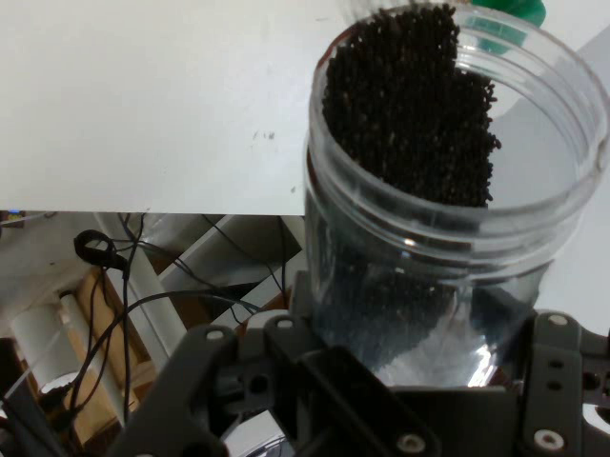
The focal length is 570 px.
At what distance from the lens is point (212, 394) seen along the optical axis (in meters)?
0.128

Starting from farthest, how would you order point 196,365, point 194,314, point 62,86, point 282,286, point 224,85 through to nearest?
point 194,314 > point 282,286 > point 224,85 > point 62,86 > point 196,365

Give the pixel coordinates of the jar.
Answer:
(448,190)

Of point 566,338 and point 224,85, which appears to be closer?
point 566,338

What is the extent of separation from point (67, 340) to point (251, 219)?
856 mm

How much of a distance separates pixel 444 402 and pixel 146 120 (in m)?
0.299

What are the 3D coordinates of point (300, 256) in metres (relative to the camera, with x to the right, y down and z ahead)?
(-0.011, 0.063, 1.259)

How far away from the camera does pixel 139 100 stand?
1.137ft

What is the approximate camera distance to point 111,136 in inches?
14.13

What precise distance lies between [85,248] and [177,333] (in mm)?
184

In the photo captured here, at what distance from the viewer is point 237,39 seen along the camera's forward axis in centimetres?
35.2

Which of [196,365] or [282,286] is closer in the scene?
[196,365]

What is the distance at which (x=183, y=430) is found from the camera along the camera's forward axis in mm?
103

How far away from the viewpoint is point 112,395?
1.789 m

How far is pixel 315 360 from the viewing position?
119 mm

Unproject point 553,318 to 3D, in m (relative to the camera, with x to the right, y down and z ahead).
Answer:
(0.065, 0.024, 0.153)

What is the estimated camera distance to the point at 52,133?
32.9 centimetres

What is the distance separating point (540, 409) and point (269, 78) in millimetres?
334
